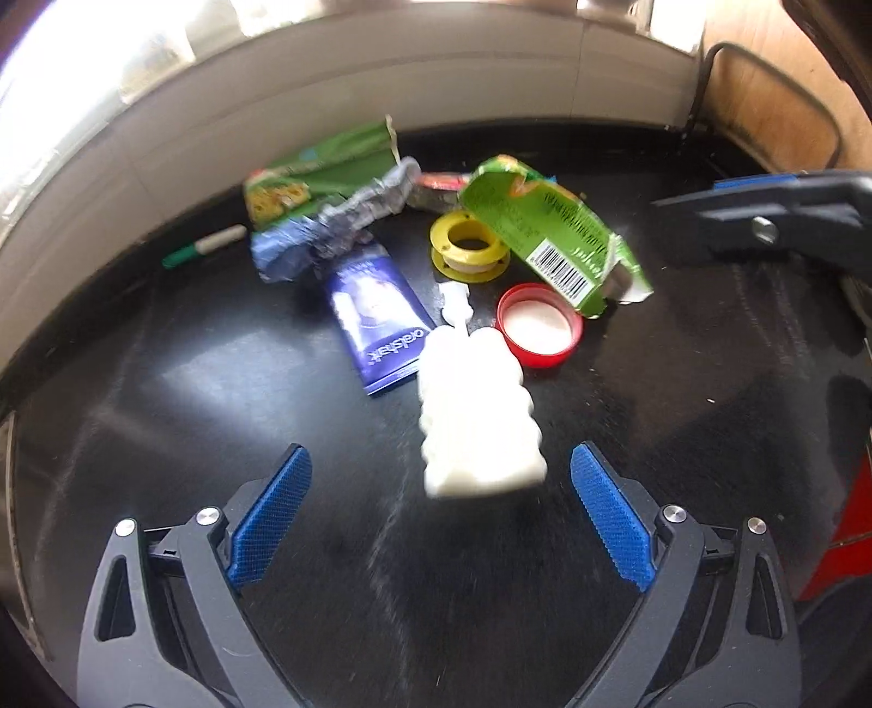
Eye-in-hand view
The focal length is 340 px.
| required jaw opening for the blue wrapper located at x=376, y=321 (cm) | 5.2 |
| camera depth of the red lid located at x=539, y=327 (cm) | 20.1 |
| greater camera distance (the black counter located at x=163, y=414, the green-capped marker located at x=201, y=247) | green-capped marker |
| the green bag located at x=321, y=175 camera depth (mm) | 203 |
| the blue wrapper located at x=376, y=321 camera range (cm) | 20.5 |
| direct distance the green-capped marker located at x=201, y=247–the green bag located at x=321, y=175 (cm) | 13.3 |
